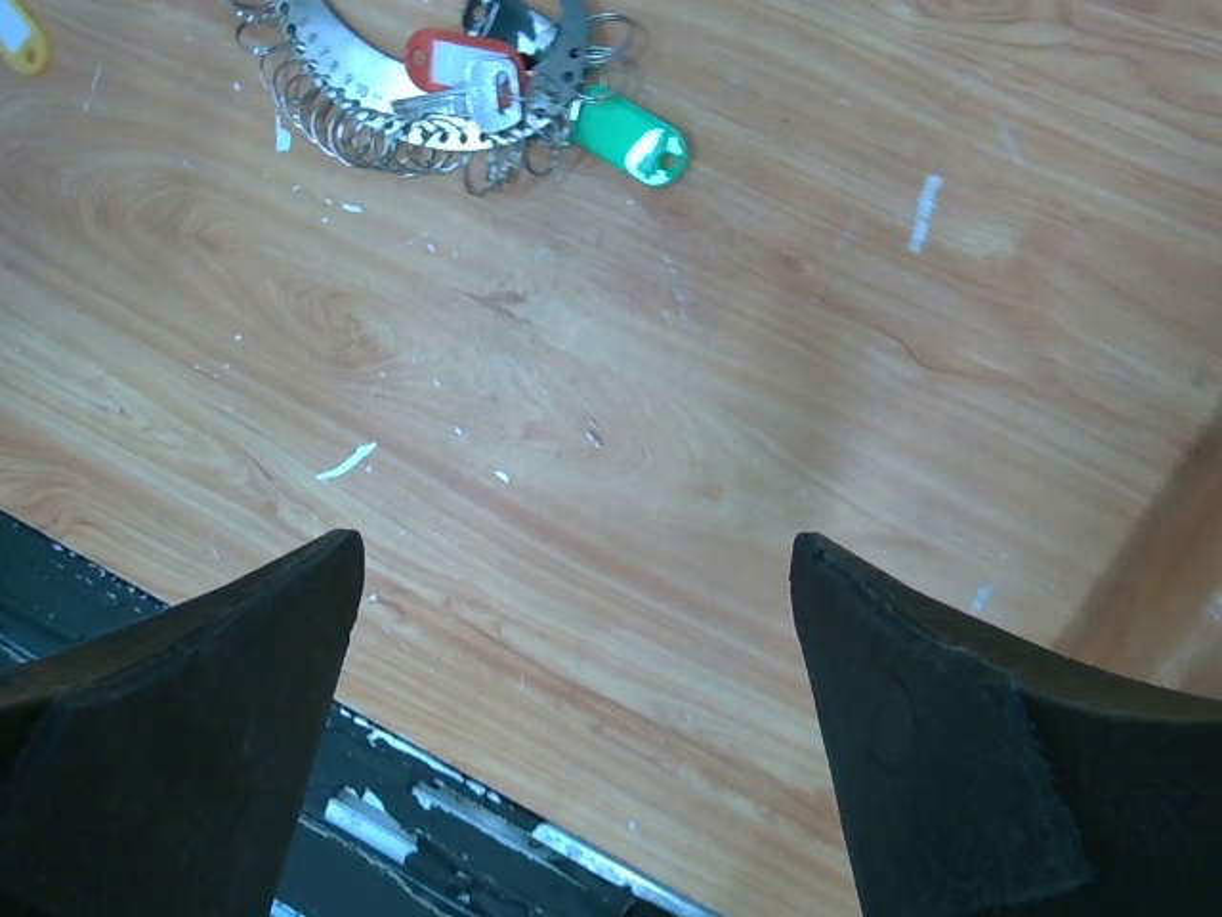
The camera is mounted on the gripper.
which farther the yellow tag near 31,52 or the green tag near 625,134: yellow tag
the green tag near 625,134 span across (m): 0.021
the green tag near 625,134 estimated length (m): 0.043
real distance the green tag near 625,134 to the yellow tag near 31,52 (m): 0.270
